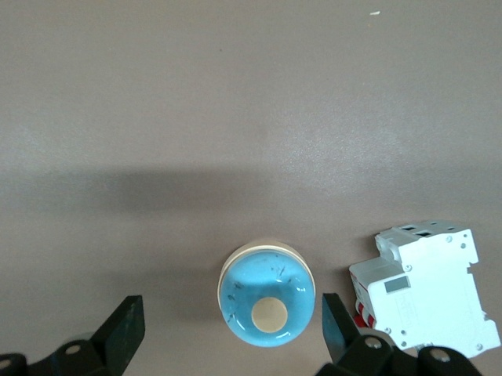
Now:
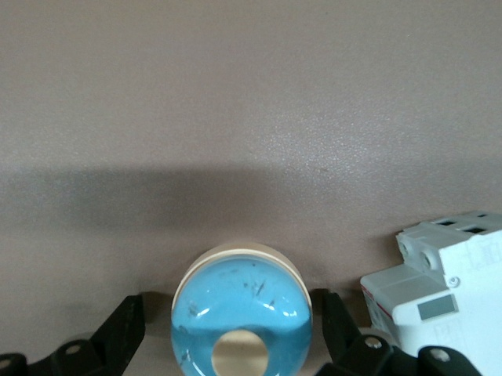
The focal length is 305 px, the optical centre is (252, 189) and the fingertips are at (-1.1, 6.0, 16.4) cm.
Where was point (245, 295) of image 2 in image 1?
[272, 275]
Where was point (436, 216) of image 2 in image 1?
[403, 223]
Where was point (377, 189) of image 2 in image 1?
[362, 204]
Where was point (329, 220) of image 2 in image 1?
[327, 225]
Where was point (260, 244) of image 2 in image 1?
[280, 242]
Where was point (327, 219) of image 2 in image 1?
[326, 224]
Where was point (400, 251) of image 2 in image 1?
[377, 247]
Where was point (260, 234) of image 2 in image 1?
[278, 235]
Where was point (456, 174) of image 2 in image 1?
[417, 193]
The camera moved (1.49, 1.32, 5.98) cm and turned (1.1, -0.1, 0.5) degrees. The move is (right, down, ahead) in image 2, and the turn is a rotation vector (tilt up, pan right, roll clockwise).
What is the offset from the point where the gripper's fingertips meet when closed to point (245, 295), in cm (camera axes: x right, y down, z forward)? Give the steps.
In image 1: (272, 275)
Lens distortion: small
With the camera's turn undone = (272, 275) rotated by (-1.1, 0.1, -0.5) degrees = (273, 281)
Shift in x = 273 - 245 = 28 px
Pixels from centre = 273 - 252 = 21 px
Depth = (focal length * move right - pixels from centre * move ahead) / shift = (305 * 1.49 - 21 * 5.98) / 28 = (454.45 - 125.58) / 28 = 328.87 / 28 = 11.7 cm
Right of the camera = (x - centre x) * depth / focal length = (245 - 252) * 11.7 / 305 = -0.3 cm
Down from the camera = (y - centre y) * depth / focal length = (295 - 189) * 11.7 / 305 = 4.1 cm
From the fingertips = (right, down, depth) - fingertips = (-0.3, 4.1, 11.7) - (-1.1, 6.0, 16.4) = (0.8, -1.9, -4.7) cm
Would closing now pinch that exact spot? no
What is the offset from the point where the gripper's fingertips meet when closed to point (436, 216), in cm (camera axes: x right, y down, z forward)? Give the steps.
In image 1: (403, 223)
Lens distortion: small
With the camera's turn undone = (403, 223) rotated by (-1.1, 0.1, -0.5) degrees = (404, 228)
Shift in x = 404 - 436 = -32 px
Pixels from centre = 404 - 252 = 152 px
Depth = (focal length * move right - pixels from centre * move ahead) / shift = (305 * 1.49 - 152 * 5.98) / (-32) = (454.45 - 908.96) / (-32) = -454.51 / (-32) = 14.2 cm
Right of the camera = (x - centre x) * depth / focal length = (436 - 252) * 14.2 / 305 = 8.6 cm
Down from the camera = (y - centre y) * depth / focal length = (216 - 189) * 14.2 / 305 = 1.3 cm
From the fingertips = (right, down, depth) - fingertips = (8.6, 1.3, 14.2) - (-1.1, 6.0, 16.4) = (9.7, -4.7, -2.2) cm
Would closing now pinch that exact spot? no
